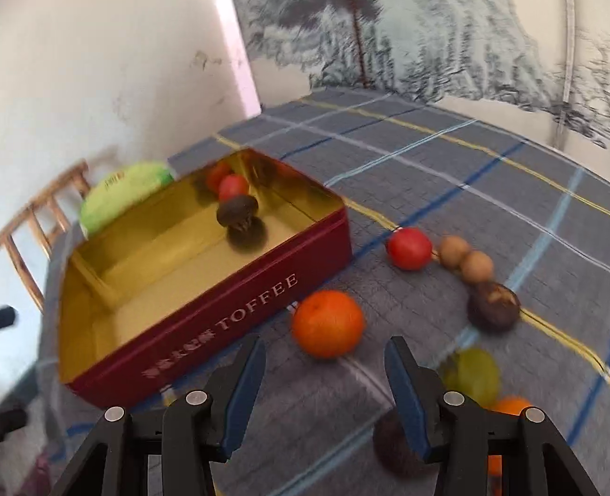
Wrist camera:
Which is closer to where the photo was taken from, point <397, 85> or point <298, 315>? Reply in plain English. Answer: Between point <298, 315> and point <397, 85>, the nearer to the camera turns out to be point <298, 315>.
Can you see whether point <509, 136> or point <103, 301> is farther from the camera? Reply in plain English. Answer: Between point <509, 136> and point <103, 301>, the more distant from the lens is point <509, 136>.
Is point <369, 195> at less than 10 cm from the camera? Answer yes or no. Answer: no
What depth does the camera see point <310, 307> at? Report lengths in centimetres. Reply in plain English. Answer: The distance from the camera to point <310, 307> comes out to 15.9 cm.
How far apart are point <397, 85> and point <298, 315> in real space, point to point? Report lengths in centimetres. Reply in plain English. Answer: The straight-line distance between point <397, 85> and point <298, 315> is 67.2 cm.
